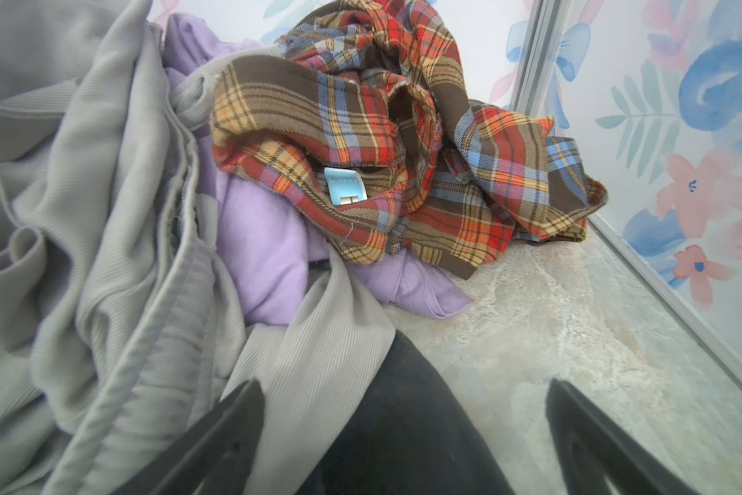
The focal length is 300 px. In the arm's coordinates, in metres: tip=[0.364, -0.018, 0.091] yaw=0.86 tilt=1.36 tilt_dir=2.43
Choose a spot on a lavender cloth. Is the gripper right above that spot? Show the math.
Lavender cloth: pixel (268, 241)
Going straight down, the gripper lands at: (399, 441)
Gap right in the picture ≈ -0.063 m
Gap up in the picture ≈ 0.065 m
Picture right, in the arm's axes = (cos(yaw), sin(yaw)) = (cos(0.86), sin(0.86)) = (0.652, 0.758)
Picture up, in the arm's axes = (-sin(yaw), cos(yaw)) = (-0.758, 0.652)
Move = gap right × picture right + gap up × picture up = -0.063 × (0.652, 0.758) + 0.065 × (-0.758, 0.652) = (-0.090, -0.005) m
New position = tip + move = (0.364, -0.018) + (-0.090, -0.005) = (0.274, -0.023) m
Length of the move = √((-0.090)² + (-0.005)²) = 0.090 m
Lined up (within 0.02 m)? 0.090 ≥ 0.02, so no
